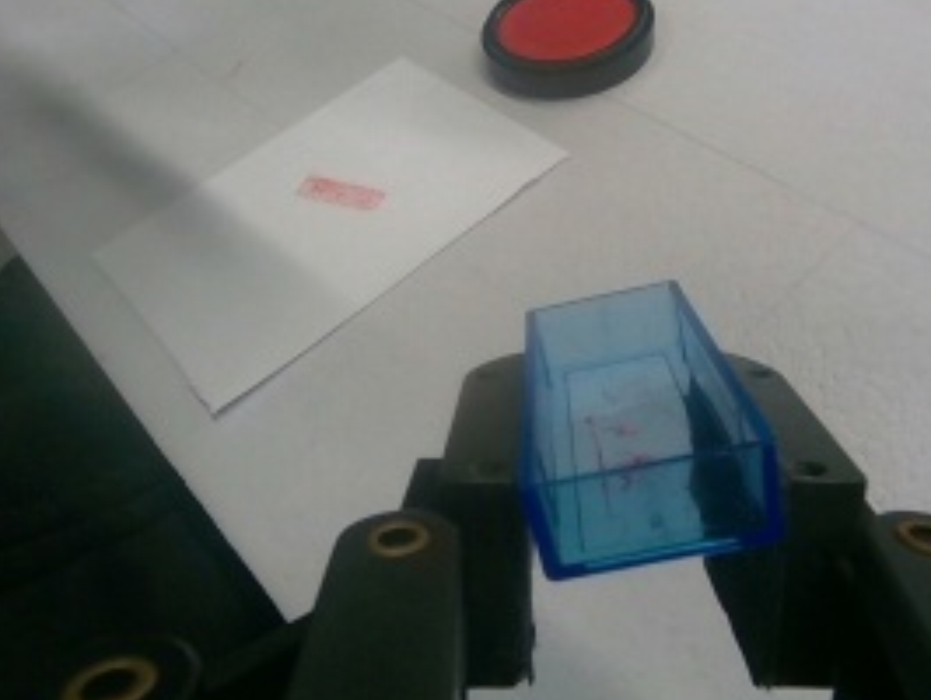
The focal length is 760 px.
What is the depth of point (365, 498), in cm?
20.9
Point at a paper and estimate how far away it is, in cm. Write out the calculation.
Location: (267, 257)
Opposite edges: (159, 330), (477, 106)
Apparent span = √((477 - 159)² + (330 - 106)²) = 389 px
Actual span ≈ 14.3 cm
Depth = focal length × actual span / apparent span = 760 × 14.3 / 389 = 27.9 cm
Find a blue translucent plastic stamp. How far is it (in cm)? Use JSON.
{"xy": [649, 488], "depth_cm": 7.5}
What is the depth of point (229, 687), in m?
0.06
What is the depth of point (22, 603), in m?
0.20
